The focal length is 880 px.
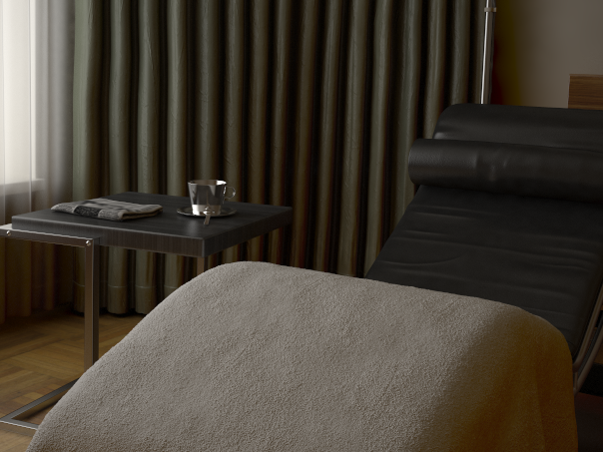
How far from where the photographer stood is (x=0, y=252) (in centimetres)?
282

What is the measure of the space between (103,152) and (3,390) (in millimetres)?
963

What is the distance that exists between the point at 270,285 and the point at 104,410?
14.7 inches

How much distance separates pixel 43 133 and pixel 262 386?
6.20 feet

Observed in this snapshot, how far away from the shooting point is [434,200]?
244cm

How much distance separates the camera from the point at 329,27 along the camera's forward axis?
124 inches

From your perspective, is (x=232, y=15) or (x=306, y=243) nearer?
(x=232, y=15)

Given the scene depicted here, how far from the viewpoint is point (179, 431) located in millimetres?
1274

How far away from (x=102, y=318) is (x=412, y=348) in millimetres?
1952

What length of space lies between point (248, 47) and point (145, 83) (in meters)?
0.40

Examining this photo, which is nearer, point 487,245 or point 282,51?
point 487,245

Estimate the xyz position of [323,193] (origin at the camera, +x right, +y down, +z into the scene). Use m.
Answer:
(0.08, -0.12, 3.29)

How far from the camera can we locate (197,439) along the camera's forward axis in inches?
49.5

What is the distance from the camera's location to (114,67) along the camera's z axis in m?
2.95

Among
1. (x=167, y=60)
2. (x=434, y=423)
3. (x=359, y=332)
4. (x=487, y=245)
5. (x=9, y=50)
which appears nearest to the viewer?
(x=434, y=423)

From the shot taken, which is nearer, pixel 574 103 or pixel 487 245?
pixel 487 245

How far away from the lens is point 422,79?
3.29 meters

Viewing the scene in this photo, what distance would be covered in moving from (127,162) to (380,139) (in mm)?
923

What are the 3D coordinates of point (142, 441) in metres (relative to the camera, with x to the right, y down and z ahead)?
(-0.23, 0.30, 1.28)

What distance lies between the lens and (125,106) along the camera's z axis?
9.78ft

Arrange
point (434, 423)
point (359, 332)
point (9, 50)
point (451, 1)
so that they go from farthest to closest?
point (451, 1) → point (9, 50) → point (359, 332) → point (434, 423)

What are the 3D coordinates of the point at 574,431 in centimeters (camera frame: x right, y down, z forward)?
(52, 39, 170)

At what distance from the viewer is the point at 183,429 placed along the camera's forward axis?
1.28 meters
